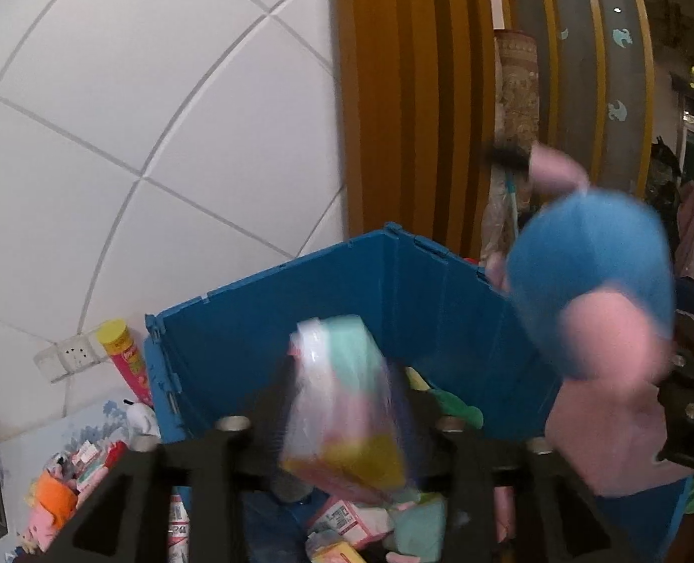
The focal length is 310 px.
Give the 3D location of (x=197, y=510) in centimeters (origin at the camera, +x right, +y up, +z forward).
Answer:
(-3.1, -4.7, 4.4)

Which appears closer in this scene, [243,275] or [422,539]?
[422,539]

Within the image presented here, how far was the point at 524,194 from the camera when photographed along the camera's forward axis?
0.98 m

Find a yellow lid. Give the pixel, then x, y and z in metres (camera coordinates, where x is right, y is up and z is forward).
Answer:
(114, 332), at (-0.429, -0.093, 0.443)

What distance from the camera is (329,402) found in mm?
93

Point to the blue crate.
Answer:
[291, 329]

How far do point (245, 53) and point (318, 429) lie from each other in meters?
0.65

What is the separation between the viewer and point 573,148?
910 mm

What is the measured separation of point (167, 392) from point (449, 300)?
0.38 m

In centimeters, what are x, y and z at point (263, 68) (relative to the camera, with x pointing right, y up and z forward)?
(-16.6, 43.4, 49.8)

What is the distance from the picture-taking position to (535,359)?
0.33 metres

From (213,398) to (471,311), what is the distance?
40.9cm

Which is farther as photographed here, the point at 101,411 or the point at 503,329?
the point at 101,411

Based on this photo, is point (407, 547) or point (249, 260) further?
point (249, 260)

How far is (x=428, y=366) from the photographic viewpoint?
50.7 centimetres

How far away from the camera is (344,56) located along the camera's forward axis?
51.4 cm

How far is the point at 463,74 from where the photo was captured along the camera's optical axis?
0.61 m

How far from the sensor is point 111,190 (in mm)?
429

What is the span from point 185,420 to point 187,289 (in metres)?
0.46

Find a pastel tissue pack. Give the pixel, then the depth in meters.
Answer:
(336, 374), 0.097 meters
